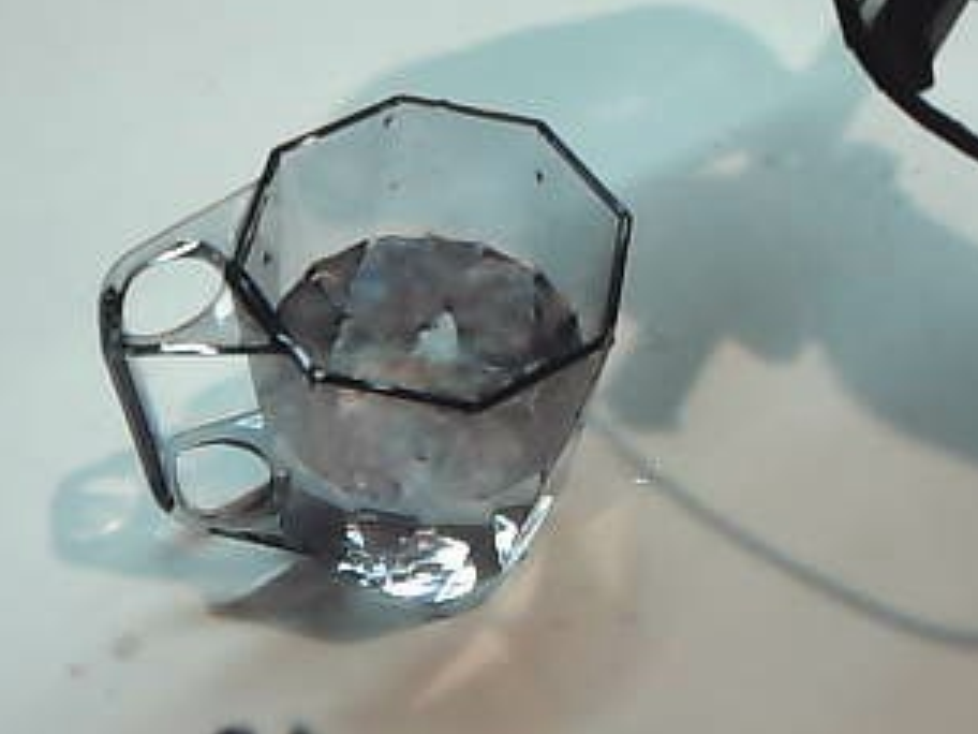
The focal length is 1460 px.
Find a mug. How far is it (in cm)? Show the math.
Location: (368, 391)
Edge pixels: (146, 242), (584, 404)
Size in the image = √((584 − 146)² + (404 − 242)²) = 467 px
Real size ≈ 9.7 cm
Depth = focal length × real size / size in the image = 1460 × 9.7 / 467 = 30.3 cm
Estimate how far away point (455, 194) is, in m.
0.33
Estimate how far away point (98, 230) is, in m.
0.42
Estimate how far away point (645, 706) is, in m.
0.34
